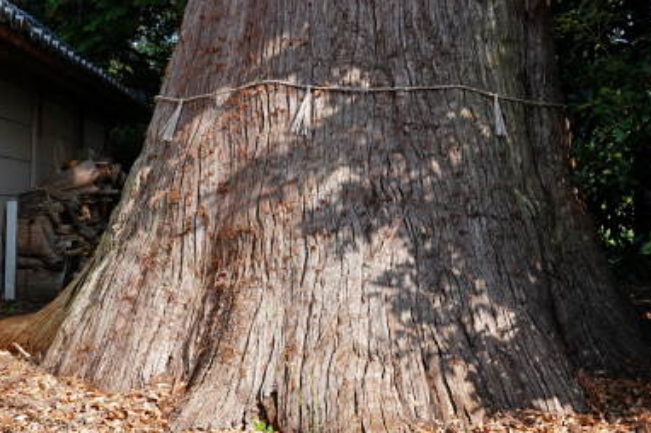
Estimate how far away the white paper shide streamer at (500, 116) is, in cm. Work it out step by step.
Edges: (495, 95), (501, 137)
Actual size ~ 28.4 cm
Size in pixels = sqrt((501 - 495)**2 + (137 - 95)**2) = 42 px
Focal length ~ 880 px
Distance from the camera = focal length * actual size / size in pixels = 880 * 28.4 / 42 = 595.0 cm
